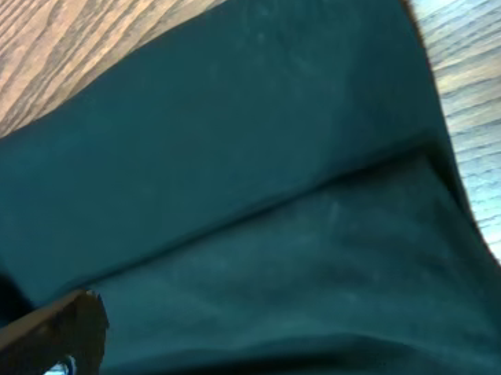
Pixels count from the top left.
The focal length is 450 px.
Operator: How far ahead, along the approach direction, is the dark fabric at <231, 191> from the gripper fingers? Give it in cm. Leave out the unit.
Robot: 14.2
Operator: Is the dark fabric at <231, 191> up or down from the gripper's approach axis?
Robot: down
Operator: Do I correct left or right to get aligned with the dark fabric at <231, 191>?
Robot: left
